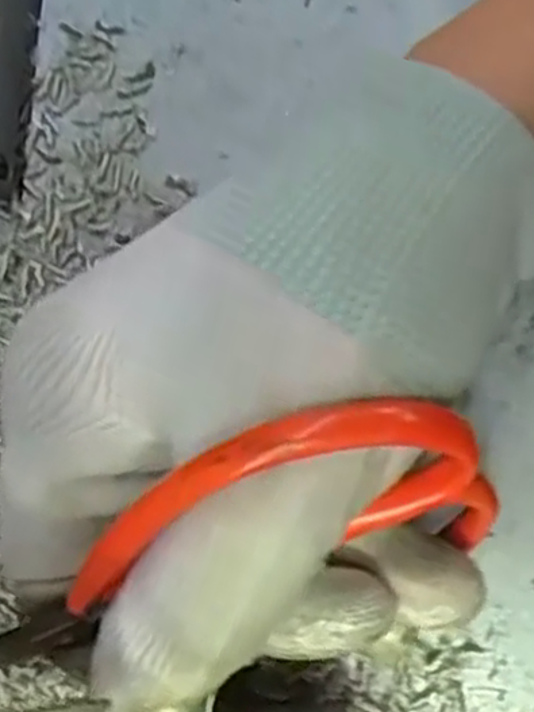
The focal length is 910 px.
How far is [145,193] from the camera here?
23.7 cm

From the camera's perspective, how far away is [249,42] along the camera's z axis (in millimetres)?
243

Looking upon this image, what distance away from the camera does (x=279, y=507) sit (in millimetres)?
139

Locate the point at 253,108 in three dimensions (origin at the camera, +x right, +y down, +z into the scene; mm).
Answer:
(-3, -64, 238)

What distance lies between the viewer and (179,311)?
0.15 metres

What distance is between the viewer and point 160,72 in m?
0.24

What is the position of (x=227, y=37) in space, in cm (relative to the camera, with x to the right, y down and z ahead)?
(-1.0, -8.5, 24.5)

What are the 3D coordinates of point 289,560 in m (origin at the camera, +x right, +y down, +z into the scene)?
(0.004, 0.032, 0.144)

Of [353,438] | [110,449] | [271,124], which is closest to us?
[353,438]

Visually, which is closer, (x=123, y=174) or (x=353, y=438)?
(x=353, y=438)

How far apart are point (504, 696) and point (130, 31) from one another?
193 millimetres

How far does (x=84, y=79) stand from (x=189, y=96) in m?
0.03

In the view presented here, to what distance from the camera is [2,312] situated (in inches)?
9.10

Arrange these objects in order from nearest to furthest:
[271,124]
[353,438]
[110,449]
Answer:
[353,438] → [110,449] → [271,124]

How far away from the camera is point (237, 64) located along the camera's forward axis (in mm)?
243

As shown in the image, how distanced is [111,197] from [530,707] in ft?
0.52

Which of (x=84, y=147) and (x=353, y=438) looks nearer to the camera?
(x=353, y=438)

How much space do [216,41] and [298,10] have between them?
0.076 feet

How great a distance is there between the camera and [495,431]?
0.21 meters

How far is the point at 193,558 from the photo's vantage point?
14.2 cm

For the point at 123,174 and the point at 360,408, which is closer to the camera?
the point at 360,408

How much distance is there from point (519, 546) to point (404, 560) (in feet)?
0.17

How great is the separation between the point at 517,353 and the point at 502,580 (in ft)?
0.18
